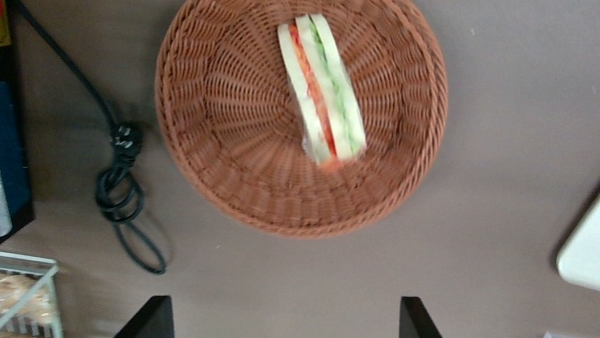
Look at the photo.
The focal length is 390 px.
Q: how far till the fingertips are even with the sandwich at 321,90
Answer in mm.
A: 200 mm
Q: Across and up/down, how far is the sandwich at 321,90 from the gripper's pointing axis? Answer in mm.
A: right: 17 mm; up: 99 mm
